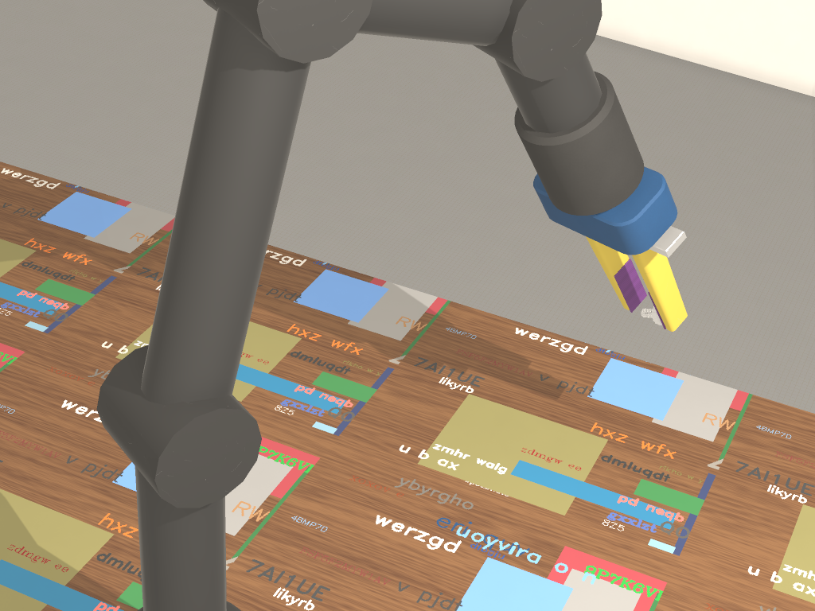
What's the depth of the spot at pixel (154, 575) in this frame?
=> 73.6 centimeters
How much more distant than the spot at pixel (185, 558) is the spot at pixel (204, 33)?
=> 293.5 centimeters
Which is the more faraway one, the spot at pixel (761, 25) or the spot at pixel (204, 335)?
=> the spot at pixel (761, 25)
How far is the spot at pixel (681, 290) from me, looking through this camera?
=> 279.6 centimeters
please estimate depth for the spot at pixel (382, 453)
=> 98.0 centimeters
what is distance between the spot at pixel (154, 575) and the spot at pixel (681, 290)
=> 216.9 centimeters
